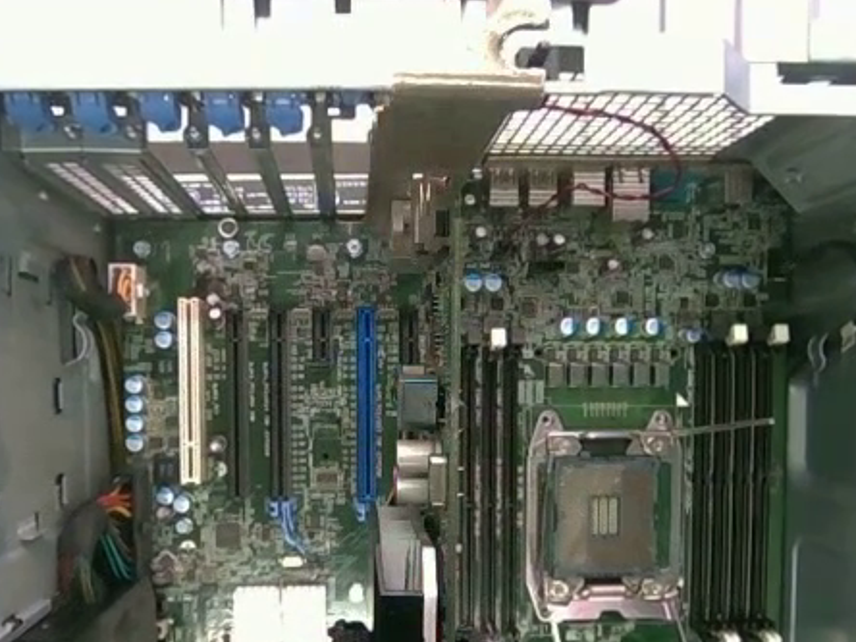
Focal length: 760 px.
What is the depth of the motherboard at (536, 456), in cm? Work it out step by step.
True size ≈ 31.5 cm
Edge pixels: (127, 450), (780, 460)
Size in the image = √((780 - 127)² + (460 - 450)²) = 653 px
Depth = focal length · true size / size in the image = 760 · 31.5 / 653 = 36.7 cm
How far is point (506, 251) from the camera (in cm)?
36.0
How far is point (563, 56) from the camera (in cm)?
21.2
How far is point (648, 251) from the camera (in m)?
0.365
